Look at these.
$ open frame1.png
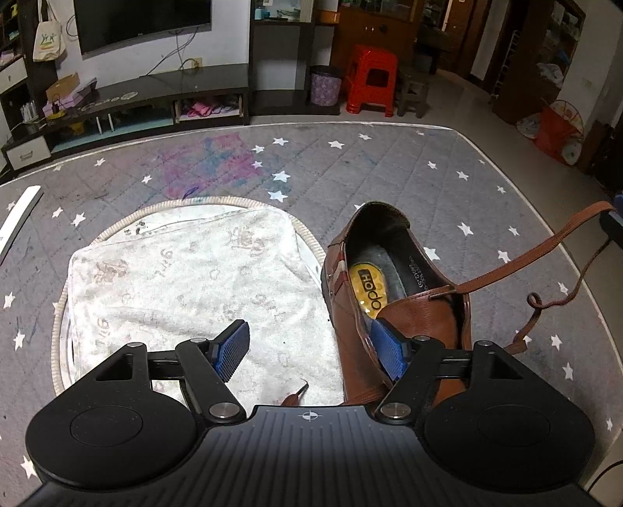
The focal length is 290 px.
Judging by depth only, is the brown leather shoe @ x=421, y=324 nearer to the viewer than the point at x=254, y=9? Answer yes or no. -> yes
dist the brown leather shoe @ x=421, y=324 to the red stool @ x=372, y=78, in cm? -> 214.2
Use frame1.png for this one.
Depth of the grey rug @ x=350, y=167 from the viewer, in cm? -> 40.4
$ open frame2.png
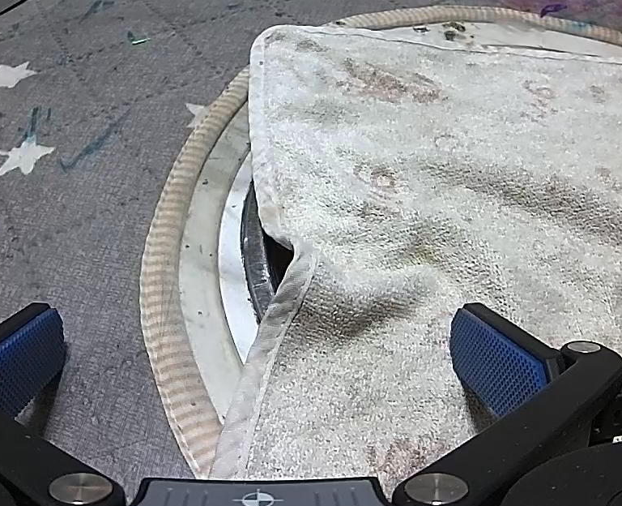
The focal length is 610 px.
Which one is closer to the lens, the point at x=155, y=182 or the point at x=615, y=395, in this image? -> point at x=615, y=395
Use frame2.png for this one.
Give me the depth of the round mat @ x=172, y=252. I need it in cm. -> 17.6
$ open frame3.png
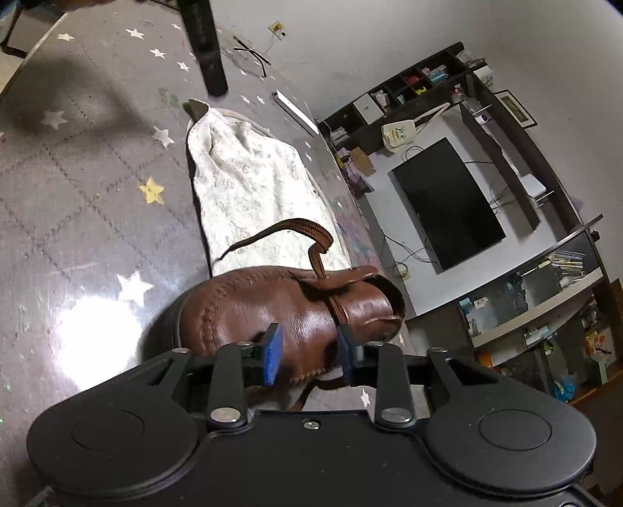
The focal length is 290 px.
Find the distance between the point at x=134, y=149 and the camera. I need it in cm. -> 19.6
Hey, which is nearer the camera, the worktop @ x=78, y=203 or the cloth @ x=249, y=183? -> worktop
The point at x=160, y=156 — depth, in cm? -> 22.2
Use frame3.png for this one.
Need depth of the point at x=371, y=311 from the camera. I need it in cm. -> 21.7
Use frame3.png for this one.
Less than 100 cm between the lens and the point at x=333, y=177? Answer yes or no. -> yes
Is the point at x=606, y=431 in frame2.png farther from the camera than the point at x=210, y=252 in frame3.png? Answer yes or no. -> no
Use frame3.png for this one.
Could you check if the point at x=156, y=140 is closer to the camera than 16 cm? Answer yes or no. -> no
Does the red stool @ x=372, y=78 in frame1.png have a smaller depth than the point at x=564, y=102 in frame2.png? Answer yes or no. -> no
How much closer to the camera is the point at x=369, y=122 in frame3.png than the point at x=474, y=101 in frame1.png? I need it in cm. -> 54.8
